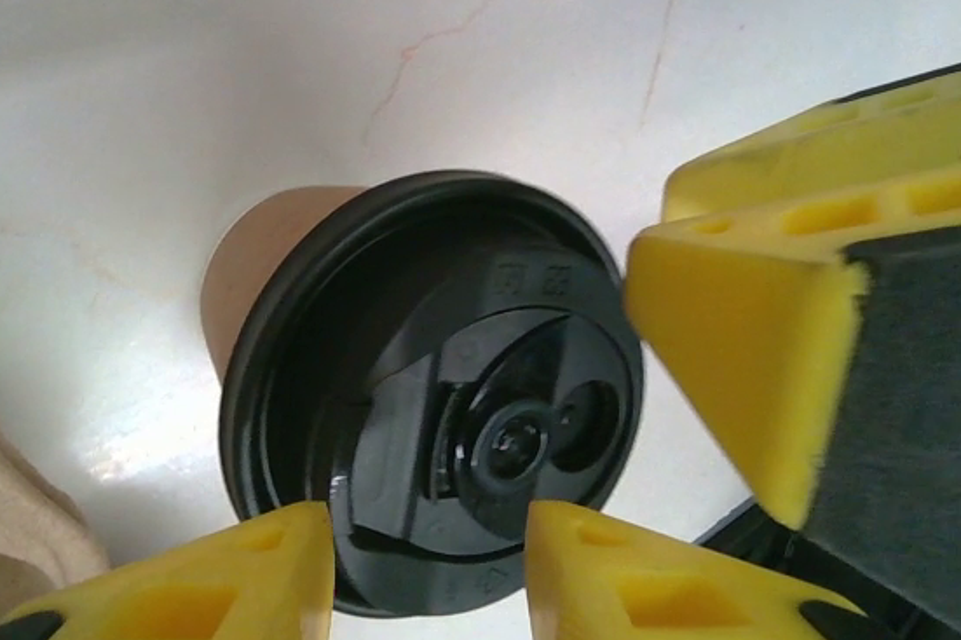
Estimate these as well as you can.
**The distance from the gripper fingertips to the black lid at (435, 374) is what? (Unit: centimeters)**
About 2.5 cm.

